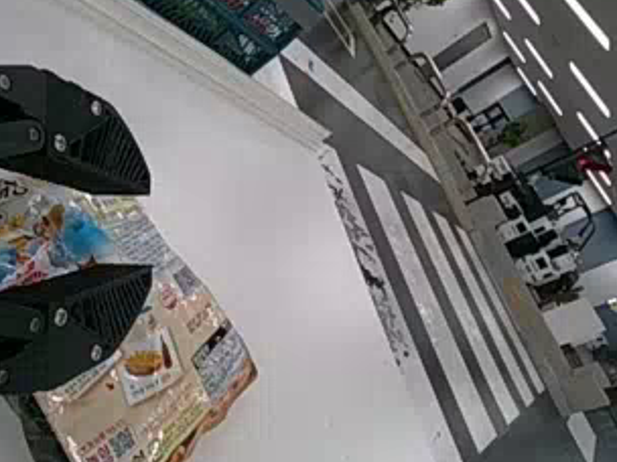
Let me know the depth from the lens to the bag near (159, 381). 0.24 m
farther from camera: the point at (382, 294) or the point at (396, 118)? The point at (396, 118)
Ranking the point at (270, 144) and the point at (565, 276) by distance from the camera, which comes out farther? The point at (565, 276)
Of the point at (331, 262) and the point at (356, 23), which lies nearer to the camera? The point at (331, 262)
